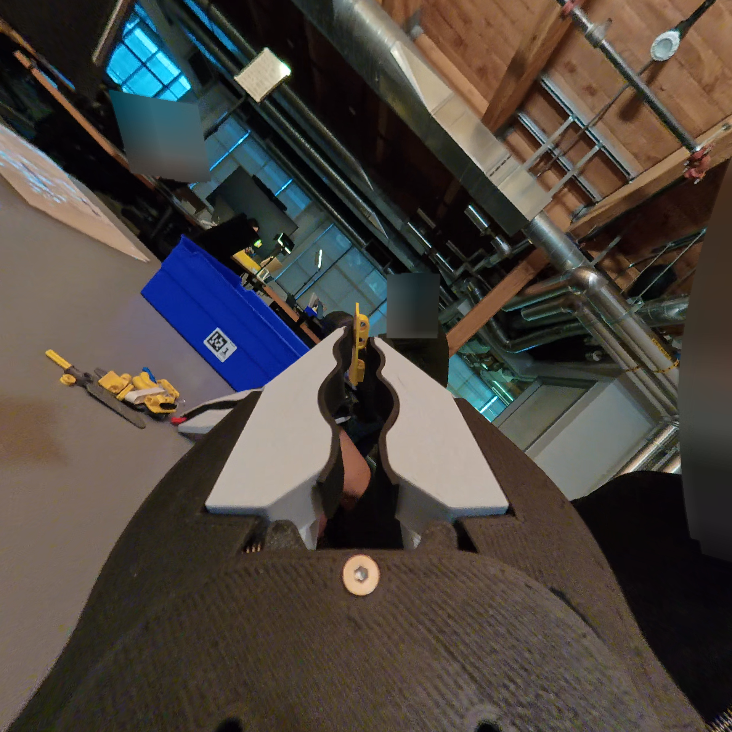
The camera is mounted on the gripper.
Q1. What is the distance between the camera and the blue bin at <222, 313>?
A1. 0.43 meters

Q2. Which one is farther, camera-wise: the spot at <10, 145> or the spot at <528, 106>?
A2. the spot at <528, 106>

Q3. camera to the spot at <618, 174> distance pls
A3. 2.53 meters

